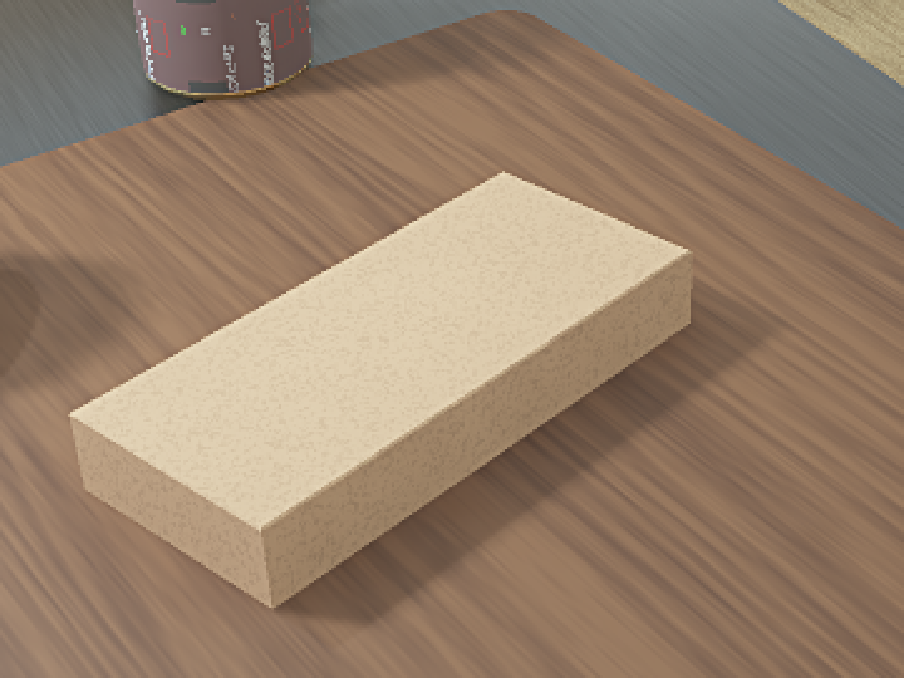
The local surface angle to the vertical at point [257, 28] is 0 deg.
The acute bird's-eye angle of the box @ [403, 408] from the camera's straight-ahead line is 47 deg.
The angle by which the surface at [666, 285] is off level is 89 deg.
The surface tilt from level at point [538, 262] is 0 deg.
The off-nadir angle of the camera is 56 deg.
